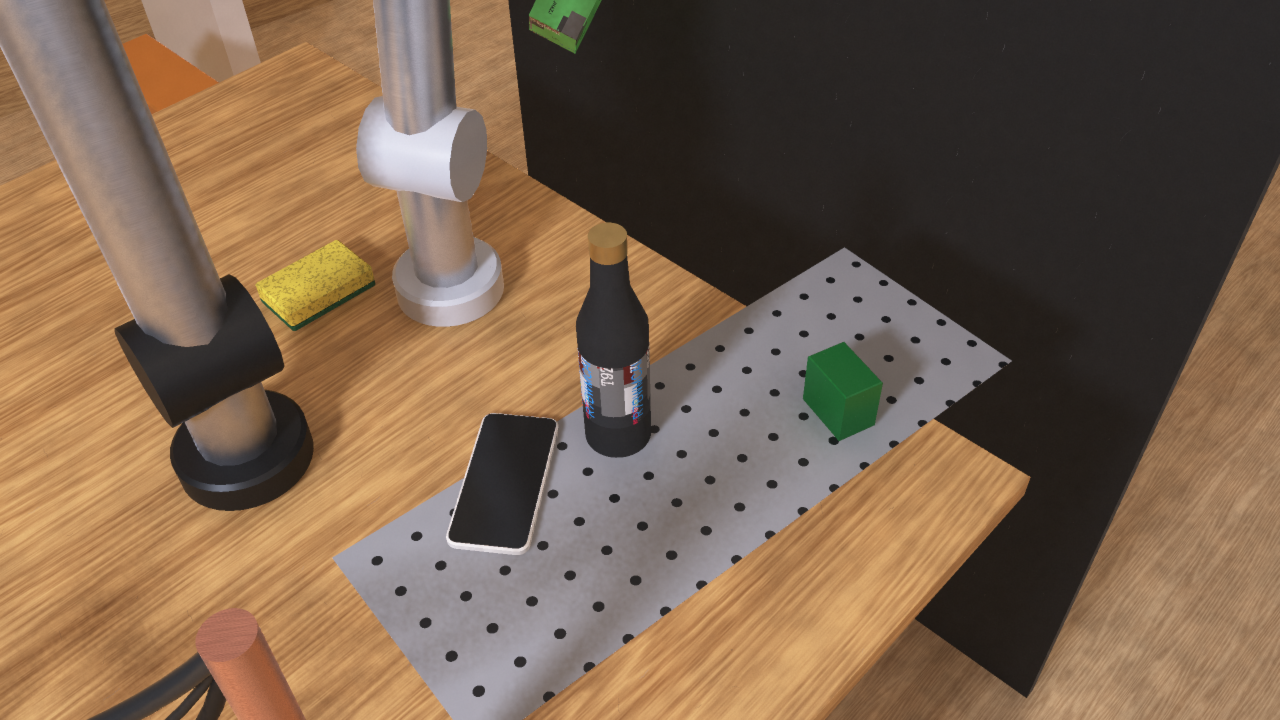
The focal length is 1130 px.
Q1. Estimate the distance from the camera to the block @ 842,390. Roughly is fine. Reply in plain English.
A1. 979 mm from the camera.

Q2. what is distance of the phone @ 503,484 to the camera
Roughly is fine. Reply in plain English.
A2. 979 mm or so.

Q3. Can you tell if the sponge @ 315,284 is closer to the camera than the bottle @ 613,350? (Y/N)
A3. N

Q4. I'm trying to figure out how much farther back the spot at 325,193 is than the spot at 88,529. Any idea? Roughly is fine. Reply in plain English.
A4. The spot at 325,193 is 318 mm farther back.

